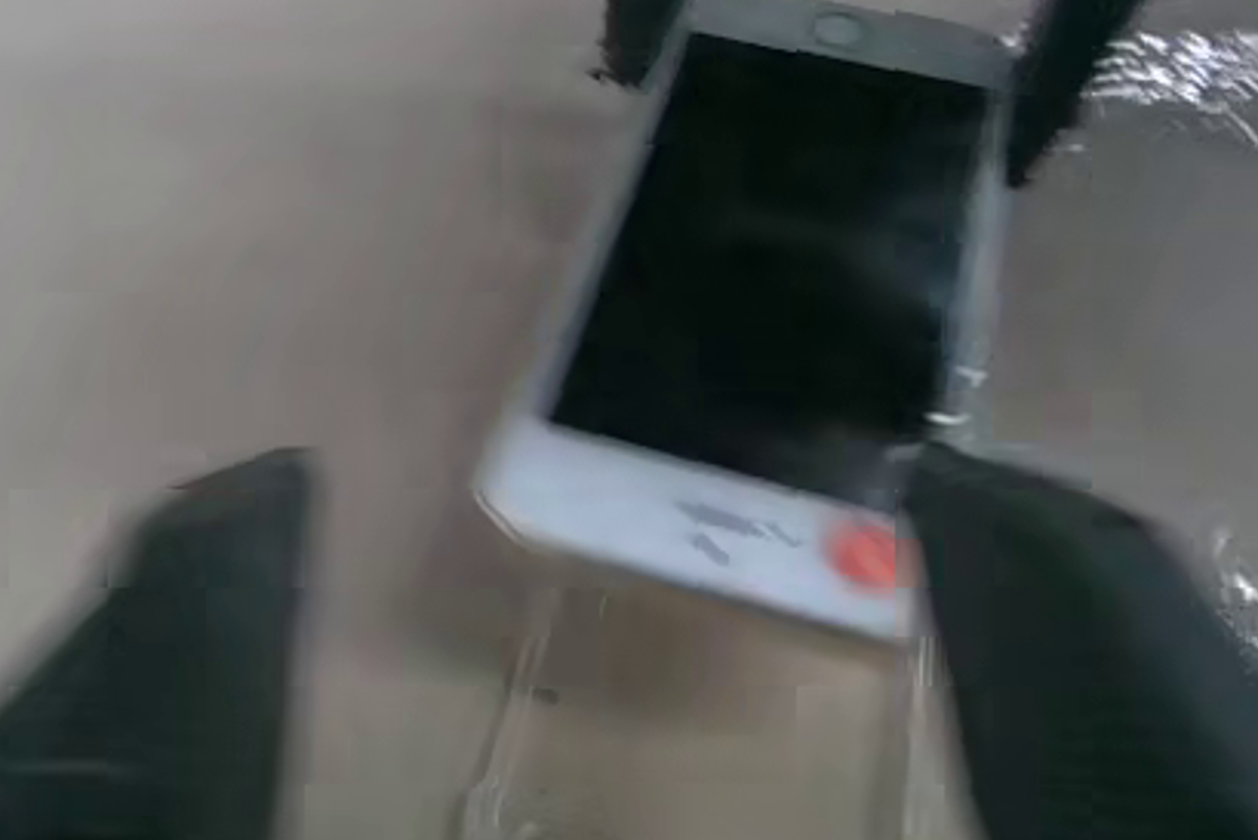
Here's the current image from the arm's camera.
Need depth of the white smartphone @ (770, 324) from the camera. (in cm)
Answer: approximately 16.9 centimeters
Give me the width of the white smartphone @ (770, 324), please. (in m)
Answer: approximately 0.056 meters
